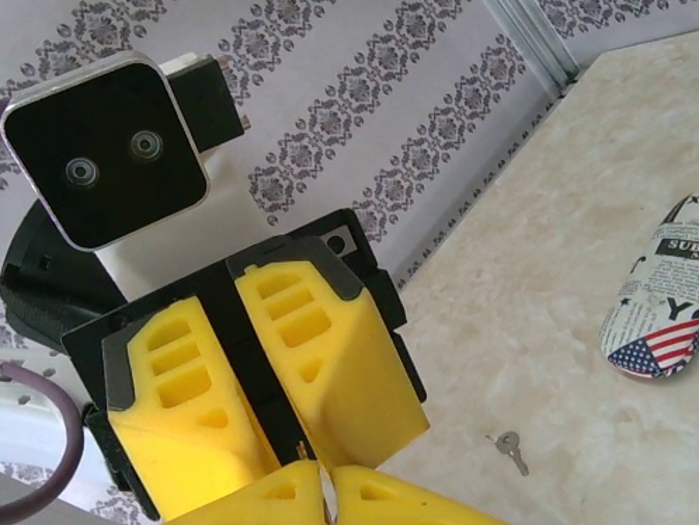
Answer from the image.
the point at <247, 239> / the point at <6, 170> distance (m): 0.55
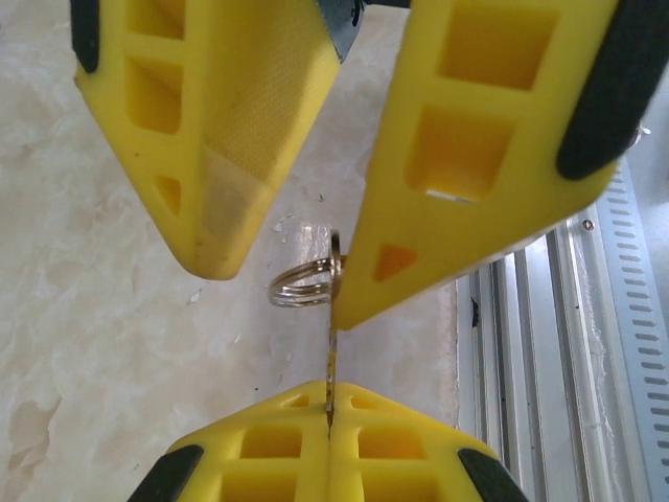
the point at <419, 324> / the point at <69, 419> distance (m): 0.24
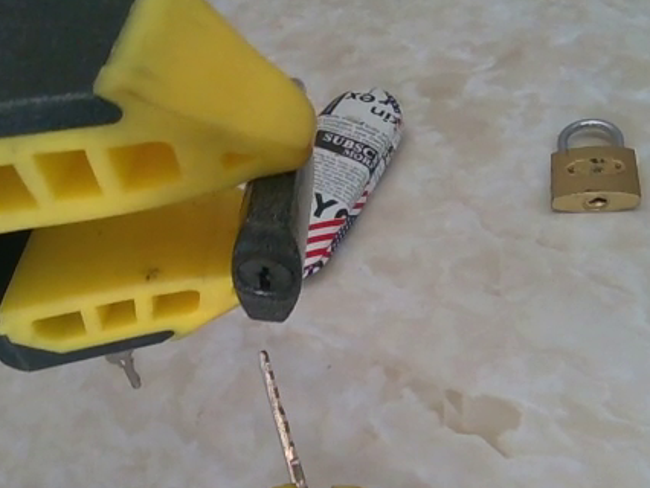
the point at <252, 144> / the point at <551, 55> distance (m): 0.43
